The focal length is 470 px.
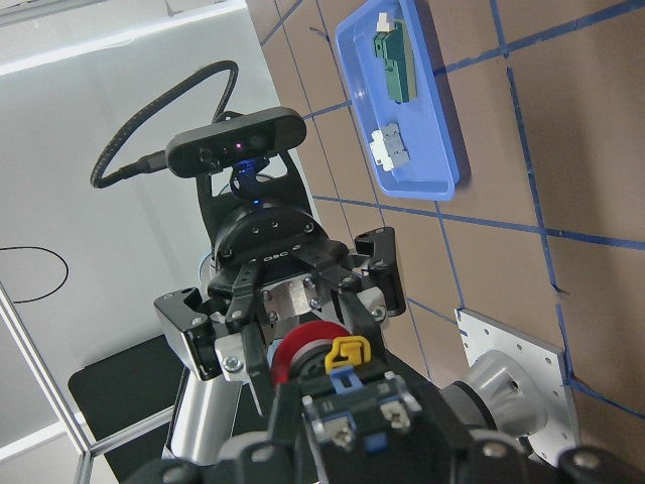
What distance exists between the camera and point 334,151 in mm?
1187

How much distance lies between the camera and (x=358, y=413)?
5.07 inches

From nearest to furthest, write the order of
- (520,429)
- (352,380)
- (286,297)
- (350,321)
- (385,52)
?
(352,380) < (350,321) < (286,297) < (385,52) < (520,429)

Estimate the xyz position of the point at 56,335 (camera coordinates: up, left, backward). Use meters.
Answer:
(-0.429, 1.231, -2.151)

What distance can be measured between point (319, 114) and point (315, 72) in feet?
0.361

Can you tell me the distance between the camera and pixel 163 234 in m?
2.228

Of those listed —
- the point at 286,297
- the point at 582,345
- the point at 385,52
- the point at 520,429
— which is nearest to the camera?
the point at 286,297

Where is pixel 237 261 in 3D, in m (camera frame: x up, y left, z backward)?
(-0.012, 0.052, -0.281)

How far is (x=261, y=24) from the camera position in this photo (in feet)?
4.310

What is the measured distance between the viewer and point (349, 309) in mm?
200

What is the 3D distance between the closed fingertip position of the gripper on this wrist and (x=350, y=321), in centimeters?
4.4

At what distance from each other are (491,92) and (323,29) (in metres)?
0.495

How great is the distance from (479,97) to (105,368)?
2.189 m

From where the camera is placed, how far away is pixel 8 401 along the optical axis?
208.7 cm

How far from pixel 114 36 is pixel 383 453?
91.92 inches

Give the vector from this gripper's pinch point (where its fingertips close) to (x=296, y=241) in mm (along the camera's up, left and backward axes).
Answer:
(58, 29, -129)

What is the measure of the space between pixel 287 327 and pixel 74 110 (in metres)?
2.052

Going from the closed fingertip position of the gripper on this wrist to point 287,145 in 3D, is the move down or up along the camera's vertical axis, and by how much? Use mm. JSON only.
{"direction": "up", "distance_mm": 118}

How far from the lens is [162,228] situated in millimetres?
2222

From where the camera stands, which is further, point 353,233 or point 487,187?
point 353,233

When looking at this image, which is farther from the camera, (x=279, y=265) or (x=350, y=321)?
(x=279, y=265)

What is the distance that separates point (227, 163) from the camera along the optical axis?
0.928ft

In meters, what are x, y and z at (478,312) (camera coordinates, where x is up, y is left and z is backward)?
(-0.128, -0.282, -0.861)

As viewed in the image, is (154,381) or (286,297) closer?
(286,297)

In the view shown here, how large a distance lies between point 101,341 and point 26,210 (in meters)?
0.679

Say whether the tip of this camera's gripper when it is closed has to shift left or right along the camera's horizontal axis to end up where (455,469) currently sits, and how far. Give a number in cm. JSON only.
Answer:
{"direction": "right", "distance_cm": 1.8}

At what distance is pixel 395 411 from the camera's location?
0.133 m
